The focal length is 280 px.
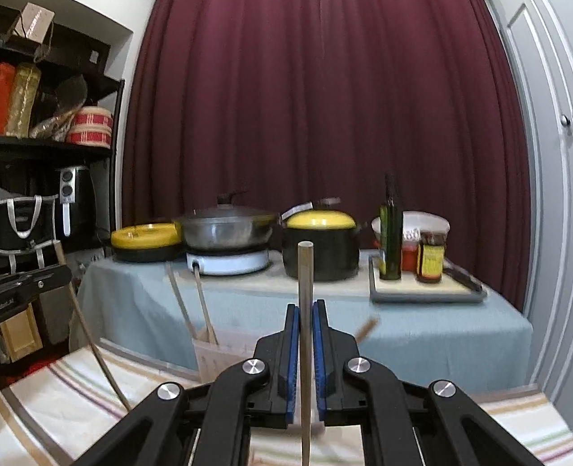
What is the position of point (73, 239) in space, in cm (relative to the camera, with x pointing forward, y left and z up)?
(85.5, 85.5, -1.5)

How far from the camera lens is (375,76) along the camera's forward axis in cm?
90.6

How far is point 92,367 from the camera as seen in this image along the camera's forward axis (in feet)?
1.456

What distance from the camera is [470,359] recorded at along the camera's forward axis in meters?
0.430

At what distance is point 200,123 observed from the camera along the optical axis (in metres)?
1.117

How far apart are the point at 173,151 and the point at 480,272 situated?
1.395m

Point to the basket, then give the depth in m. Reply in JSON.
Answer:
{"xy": [220, 354], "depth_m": 0.330}

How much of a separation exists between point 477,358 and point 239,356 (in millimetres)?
477

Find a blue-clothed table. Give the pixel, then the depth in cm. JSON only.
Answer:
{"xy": [435, 327], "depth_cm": 46.9}

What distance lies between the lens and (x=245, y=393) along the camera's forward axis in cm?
6.5

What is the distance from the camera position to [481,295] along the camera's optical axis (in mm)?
487

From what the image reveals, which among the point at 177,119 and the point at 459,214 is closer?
the point at 459,214

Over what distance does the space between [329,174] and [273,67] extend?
530 millimetres

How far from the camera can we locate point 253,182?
113.8cm

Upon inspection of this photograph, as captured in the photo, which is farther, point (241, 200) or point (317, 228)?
point (241, 200)

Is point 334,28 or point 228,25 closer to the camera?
point 334,28

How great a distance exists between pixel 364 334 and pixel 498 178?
0.803 meters

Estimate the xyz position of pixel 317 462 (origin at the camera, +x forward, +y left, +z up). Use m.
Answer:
(0.265, -0.035, -0.300)

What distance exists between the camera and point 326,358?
0.082 metres
